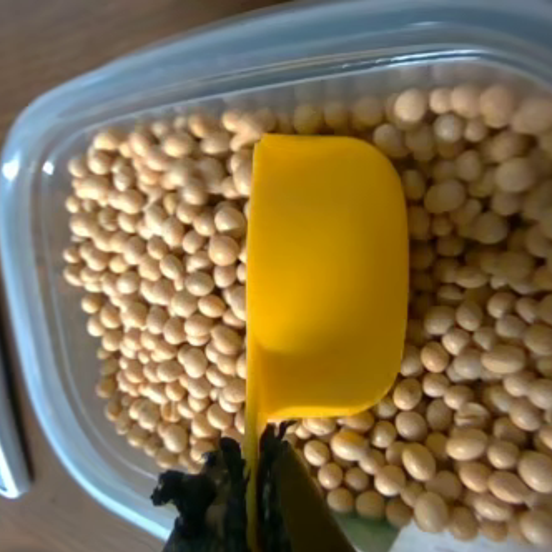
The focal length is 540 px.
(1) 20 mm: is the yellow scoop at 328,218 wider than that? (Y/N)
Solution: Y
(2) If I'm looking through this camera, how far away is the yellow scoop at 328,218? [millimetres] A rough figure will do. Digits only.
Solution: 100
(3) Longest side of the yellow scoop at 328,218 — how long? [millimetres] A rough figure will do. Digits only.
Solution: 54
